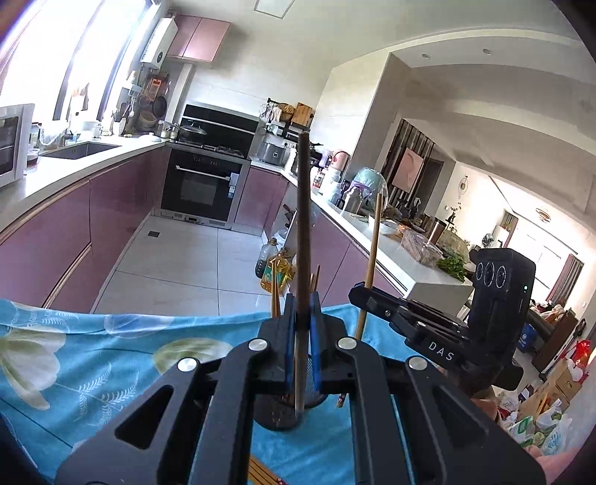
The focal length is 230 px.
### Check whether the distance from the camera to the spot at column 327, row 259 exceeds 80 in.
no

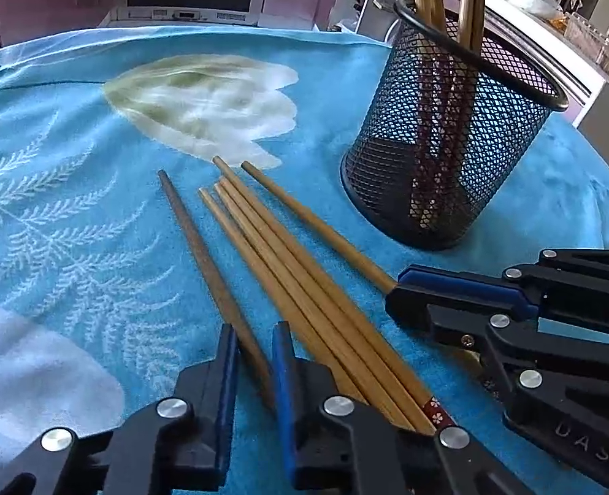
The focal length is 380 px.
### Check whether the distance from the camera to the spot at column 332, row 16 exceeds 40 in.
yes

